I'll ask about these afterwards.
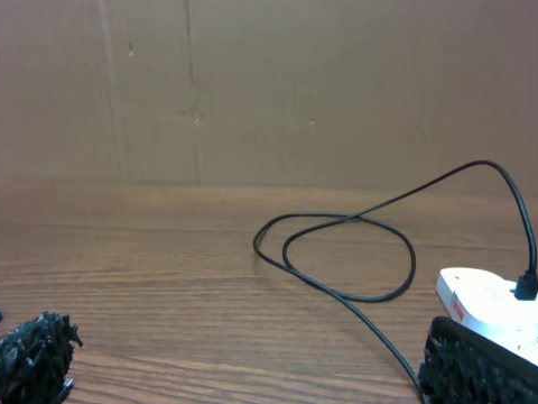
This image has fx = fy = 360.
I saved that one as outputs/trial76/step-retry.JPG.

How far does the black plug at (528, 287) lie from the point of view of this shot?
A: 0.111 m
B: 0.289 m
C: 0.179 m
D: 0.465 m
B
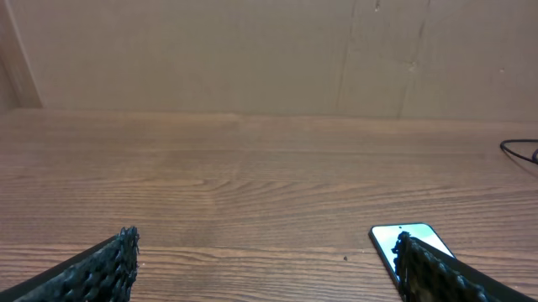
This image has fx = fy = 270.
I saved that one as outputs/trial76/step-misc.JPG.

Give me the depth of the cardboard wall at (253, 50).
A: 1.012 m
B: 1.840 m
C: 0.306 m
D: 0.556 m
D
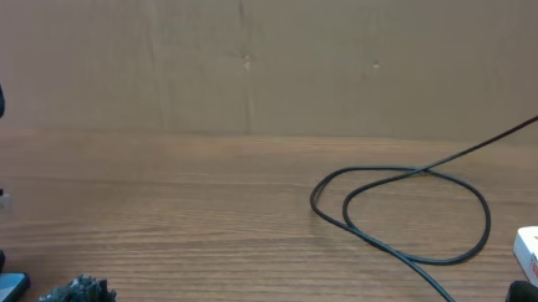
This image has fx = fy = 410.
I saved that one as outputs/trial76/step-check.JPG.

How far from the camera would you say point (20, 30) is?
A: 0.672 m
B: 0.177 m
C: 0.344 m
A
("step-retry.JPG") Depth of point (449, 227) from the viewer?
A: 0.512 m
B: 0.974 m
A
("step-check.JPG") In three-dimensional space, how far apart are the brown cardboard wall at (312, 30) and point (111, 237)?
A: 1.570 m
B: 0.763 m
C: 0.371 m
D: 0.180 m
C
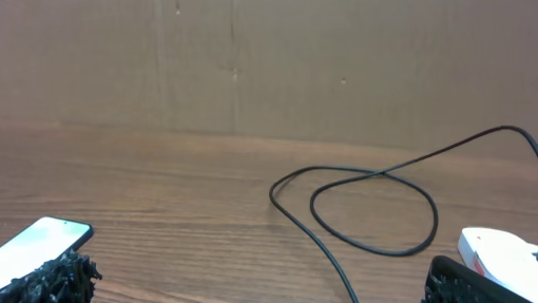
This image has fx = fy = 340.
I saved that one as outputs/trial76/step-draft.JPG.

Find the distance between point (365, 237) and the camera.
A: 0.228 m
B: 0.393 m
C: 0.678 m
B
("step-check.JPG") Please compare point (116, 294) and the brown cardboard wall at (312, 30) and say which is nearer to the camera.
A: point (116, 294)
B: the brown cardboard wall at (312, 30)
A
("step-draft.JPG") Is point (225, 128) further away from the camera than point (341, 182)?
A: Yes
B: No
A
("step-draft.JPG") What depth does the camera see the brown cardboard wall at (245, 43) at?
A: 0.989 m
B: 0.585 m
B
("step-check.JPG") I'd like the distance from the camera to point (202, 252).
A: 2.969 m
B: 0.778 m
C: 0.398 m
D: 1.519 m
C
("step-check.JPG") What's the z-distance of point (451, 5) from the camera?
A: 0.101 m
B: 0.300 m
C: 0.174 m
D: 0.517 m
D
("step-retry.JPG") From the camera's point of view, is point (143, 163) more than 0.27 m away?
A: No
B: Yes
B
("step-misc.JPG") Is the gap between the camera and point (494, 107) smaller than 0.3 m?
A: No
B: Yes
A
